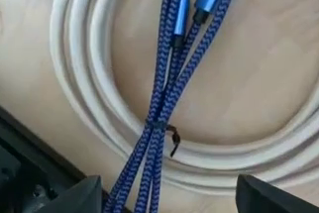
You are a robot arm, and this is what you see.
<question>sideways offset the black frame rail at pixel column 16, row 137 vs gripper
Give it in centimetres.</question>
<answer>7.1 centimetres to the left</answer>
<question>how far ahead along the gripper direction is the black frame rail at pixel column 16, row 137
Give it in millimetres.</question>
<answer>about 53 millimetres</answer>
